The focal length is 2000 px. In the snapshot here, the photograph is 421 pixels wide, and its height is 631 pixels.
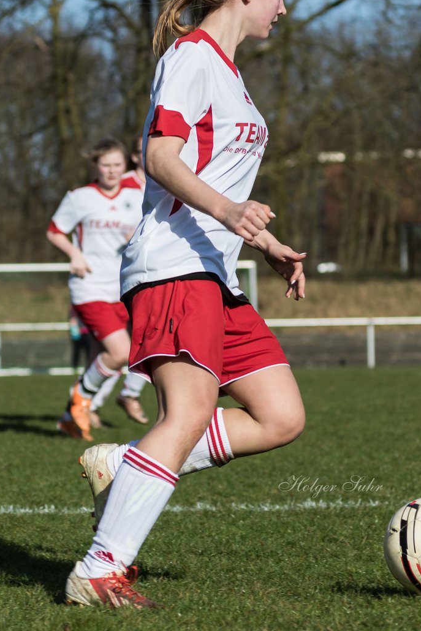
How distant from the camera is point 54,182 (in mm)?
59113

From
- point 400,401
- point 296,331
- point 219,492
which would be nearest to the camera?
point 219,492

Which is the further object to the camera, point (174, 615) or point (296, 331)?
point (296, 331)

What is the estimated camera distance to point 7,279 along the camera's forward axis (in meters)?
32.1

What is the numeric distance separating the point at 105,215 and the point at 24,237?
4119 centimetres

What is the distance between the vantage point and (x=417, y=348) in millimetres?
34501

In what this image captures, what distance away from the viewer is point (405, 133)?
57872 mm

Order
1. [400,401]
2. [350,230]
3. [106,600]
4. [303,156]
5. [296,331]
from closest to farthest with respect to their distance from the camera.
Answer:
1. [106,600]
2. [400,401]
3. [296,331]
4. [303,156]
5. [350,230]

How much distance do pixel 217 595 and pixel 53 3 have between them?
36.2 meters

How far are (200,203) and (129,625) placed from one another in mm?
1198

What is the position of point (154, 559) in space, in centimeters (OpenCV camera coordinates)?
(-21, 91, 751)

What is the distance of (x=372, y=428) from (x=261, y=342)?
9358 mm

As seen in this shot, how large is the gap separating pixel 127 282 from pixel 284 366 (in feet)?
2.37

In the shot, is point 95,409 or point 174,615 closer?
point 174,615

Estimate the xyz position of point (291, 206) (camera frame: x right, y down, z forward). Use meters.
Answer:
(2.85, -3.83, 70.41)

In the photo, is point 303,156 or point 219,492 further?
point 303,156

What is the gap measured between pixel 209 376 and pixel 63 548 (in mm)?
2229

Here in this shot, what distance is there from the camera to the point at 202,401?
5.89 metres

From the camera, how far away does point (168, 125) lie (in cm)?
584

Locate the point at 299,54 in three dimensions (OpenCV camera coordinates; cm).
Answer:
(184, -541, 4128)

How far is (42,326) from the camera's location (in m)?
29.8

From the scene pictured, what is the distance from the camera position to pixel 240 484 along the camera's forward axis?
11.1m

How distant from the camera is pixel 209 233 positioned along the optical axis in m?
6.19
